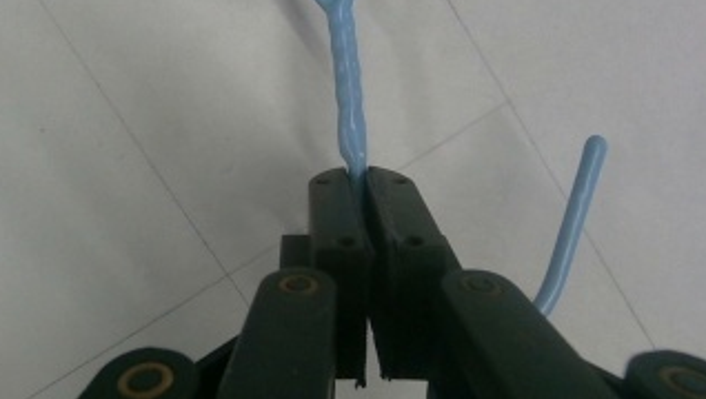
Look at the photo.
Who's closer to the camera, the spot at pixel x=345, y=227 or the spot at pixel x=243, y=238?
The spot at pixel x=345, y=227 is closer.

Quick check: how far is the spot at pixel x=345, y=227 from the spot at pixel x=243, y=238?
~6.3 centimetres

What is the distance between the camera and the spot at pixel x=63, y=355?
Maybe 13.8 centimetres.

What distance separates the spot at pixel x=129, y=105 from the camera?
Approximately 12.7 centimetres.

